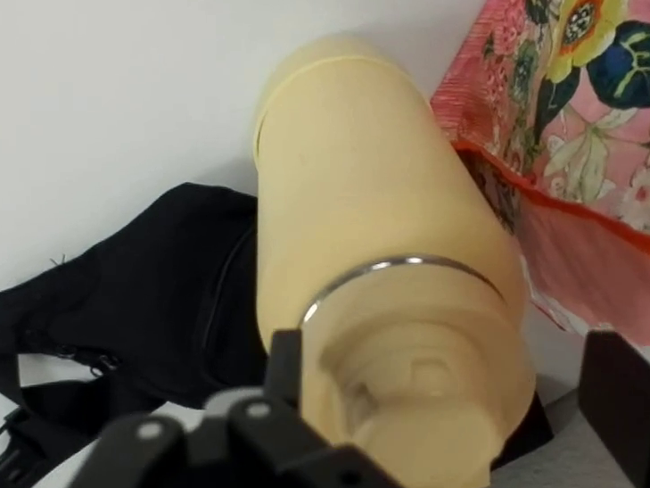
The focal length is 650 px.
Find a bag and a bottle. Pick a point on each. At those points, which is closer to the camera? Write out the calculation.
Bag: at (139, 310), depth ≈ 37.6 cm
Bottle: at (389, 260), depth ≈ 18.5 cm
Depths: 18.5 < 37.6
Closer: bottle
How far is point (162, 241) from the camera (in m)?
0.37
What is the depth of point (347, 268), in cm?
18.9
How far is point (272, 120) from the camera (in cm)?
30.8
